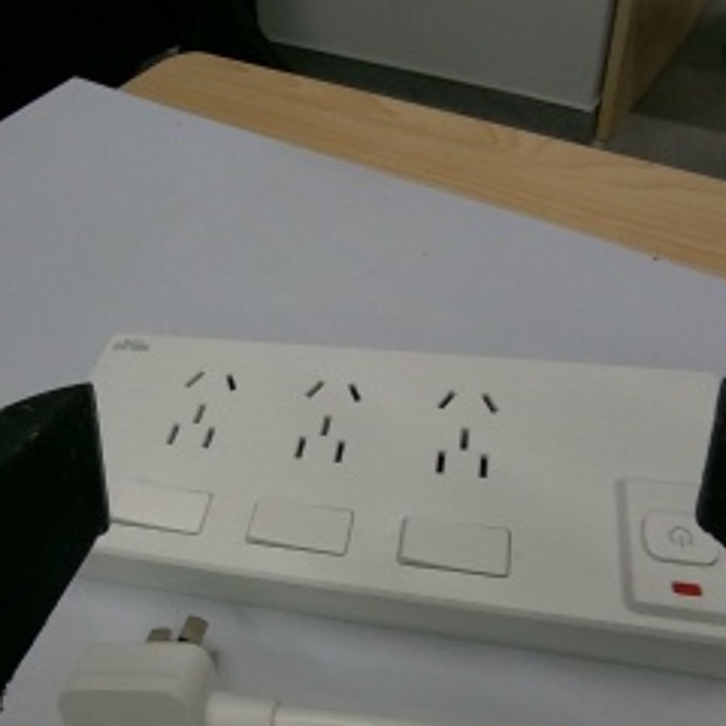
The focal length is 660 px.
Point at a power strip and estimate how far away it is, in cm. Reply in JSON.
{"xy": [449, 494], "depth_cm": 19.1}
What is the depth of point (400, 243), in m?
0.304
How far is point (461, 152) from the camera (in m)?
0.382
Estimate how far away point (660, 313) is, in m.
0.257
